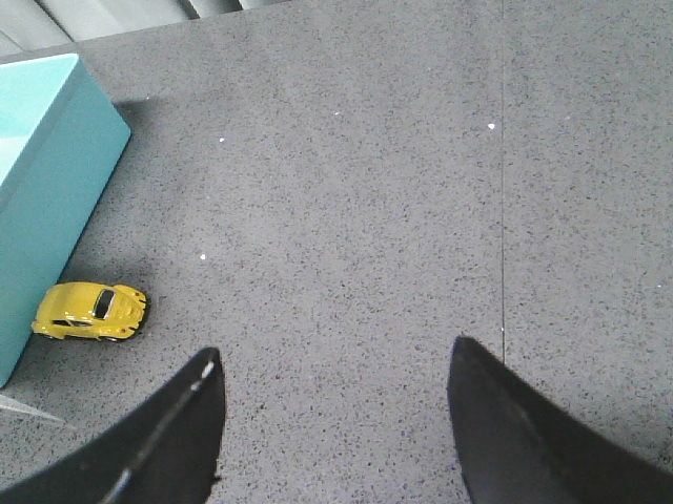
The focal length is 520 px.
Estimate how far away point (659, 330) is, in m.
0.321
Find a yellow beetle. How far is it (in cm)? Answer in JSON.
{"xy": [87, 310], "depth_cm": 42.3}
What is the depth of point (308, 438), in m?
0.351
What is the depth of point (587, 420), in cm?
30.7
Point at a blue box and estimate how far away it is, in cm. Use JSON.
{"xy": [64, 135], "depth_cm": 49.2}
